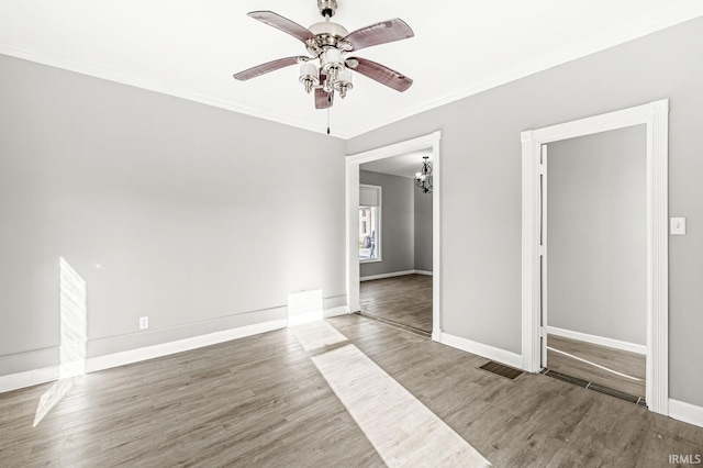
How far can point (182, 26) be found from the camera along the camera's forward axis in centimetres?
249

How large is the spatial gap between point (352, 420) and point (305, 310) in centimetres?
246

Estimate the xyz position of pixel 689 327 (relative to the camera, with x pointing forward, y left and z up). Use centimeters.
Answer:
(225, -238, -66)

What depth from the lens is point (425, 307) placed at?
5551mm

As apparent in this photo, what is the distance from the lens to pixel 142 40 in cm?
268

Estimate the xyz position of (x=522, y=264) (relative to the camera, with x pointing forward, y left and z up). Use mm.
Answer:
(3080, -1645, -291)

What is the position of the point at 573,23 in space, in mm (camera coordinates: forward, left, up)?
(2447, -1702, 1610)

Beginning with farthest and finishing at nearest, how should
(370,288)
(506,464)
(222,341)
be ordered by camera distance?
(370,288)
(222,341)
(506,464)

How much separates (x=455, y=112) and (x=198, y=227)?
3263 mm

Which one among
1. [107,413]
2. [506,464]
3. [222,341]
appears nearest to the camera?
[506,464]

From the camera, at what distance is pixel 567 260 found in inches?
157

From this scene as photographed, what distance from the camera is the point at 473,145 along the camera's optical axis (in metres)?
3.49

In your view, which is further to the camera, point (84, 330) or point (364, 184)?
point (364, 184)

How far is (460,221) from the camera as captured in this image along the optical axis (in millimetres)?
3627

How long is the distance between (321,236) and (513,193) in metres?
2.72

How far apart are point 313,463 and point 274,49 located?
10.3 feet

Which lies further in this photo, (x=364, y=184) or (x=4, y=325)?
(x=364, y=184)

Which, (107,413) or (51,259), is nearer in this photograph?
(107,413)

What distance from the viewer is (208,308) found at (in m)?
3.82

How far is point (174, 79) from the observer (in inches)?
133

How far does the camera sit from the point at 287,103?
3.99m

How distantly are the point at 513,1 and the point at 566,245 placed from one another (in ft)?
9.71

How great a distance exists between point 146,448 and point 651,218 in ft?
12.6
